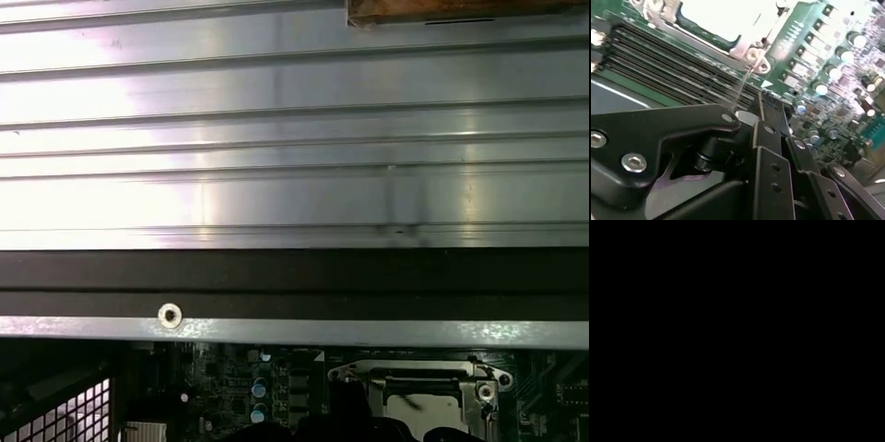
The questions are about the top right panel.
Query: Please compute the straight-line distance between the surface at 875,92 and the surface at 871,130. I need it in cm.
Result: 3.3
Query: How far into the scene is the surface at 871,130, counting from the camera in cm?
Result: 22.6
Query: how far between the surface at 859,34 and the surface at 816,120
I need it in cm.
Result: 7.2
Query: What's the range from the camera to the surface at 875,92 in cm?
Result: 21.3
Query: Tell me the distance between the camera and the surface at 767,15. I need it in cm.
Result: 18.2
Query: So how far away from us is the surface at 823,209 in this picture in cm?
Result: 8.5
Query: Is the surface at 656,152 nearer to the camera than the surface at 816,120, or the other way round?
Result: surface at 656,152
